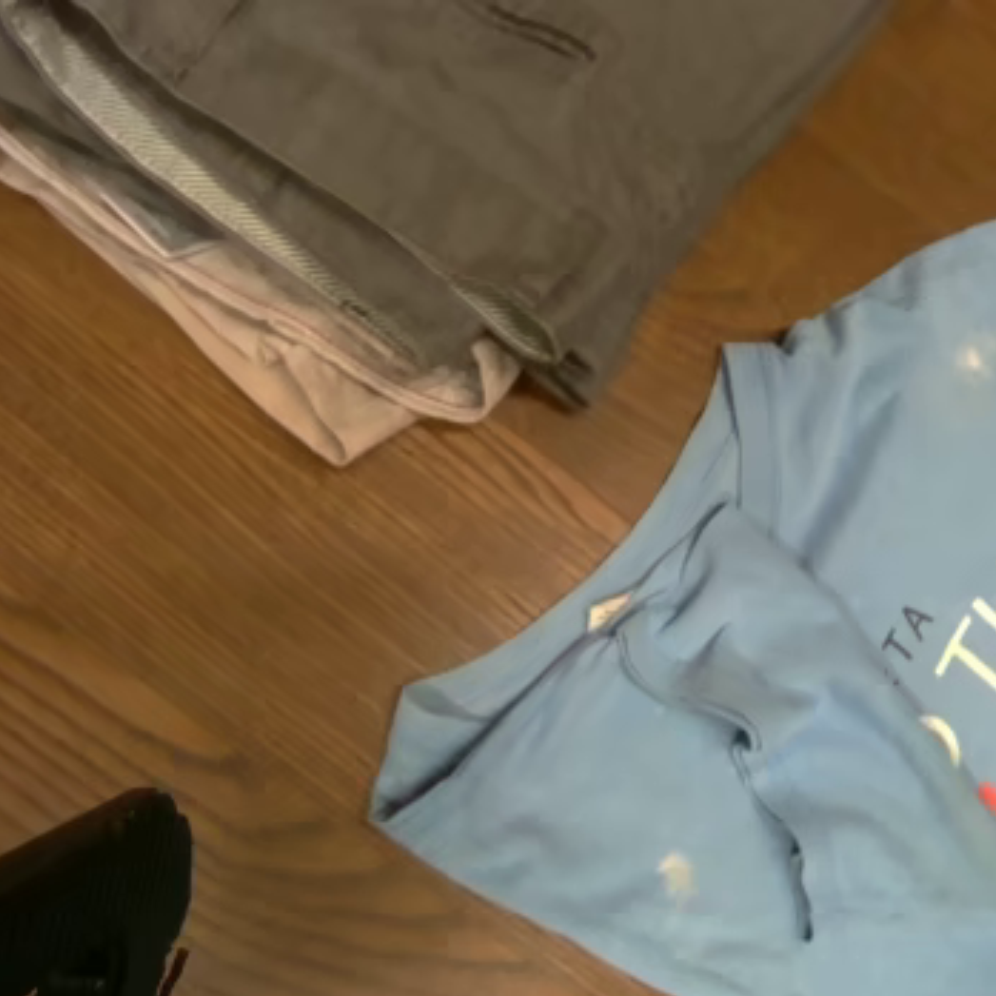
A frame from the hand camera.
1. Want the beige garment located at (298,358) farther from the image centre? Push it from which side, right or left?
right
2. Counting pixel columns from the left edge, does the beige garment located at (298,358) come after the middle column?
no
